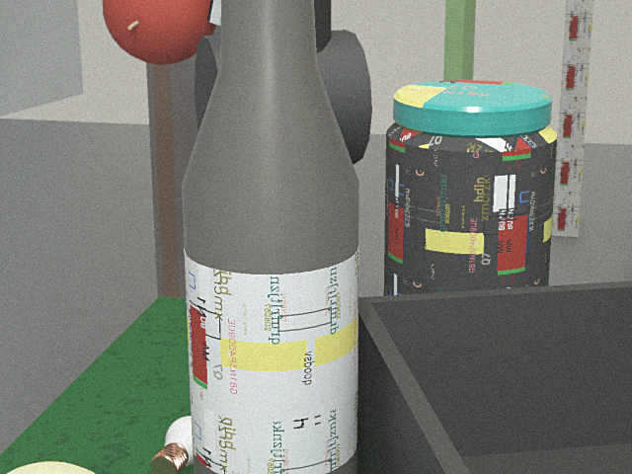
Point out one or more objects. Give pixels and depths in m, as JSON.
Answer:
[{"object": "jar", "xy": [468, 188], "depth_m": 0.531}]

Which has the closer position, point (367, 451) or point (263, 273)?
point (263, 273)

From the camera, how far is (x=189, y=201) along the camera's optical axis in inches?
14.76

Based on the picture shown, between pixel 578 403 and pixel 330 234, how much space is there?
0.560ft

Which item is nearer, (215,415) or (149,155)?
(215,415)

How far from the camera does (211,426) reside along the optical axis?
15.40 inches

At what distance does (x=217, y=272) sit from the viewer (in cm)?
37.1

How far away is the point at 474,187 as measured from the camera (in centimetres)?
53.1

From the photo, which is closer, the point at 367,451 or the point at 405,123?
the point at 367,451

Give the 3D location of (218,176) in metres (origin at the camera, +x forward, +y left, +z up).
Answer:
(0.364, 0.031, 0.019)

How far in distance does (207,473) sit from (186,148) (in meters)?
1.843

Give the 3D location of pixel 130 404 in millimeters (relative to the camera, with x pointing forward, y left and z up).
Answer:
(539, 87, -79)

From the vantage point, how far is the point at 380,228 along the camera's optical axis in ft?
12.069

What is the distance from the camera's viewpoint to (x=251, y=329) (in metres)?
0.372

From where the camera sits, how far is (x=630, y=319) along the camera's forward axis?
1.559 ft

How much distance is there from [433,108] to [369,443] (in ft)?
0.563

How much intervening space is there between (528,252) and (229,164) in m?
0.229

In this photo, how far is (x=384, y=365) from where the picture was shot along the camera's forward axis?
400 mm
